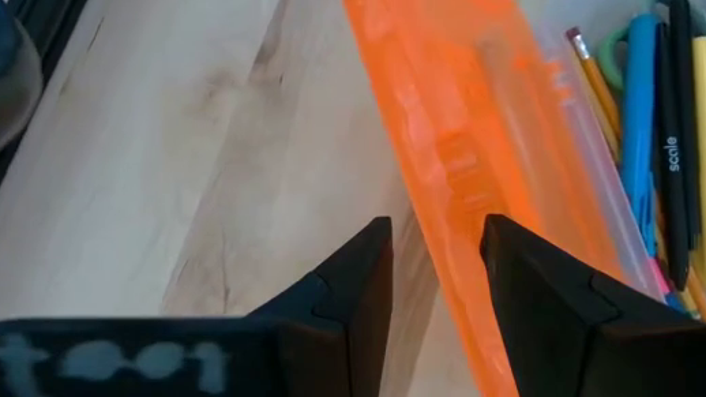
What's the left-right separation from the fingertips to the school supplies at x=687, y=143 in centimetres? 13.1 cm to the right
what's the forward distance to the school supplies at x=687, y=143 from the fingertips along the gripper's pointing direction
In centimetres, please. 11.4 cm
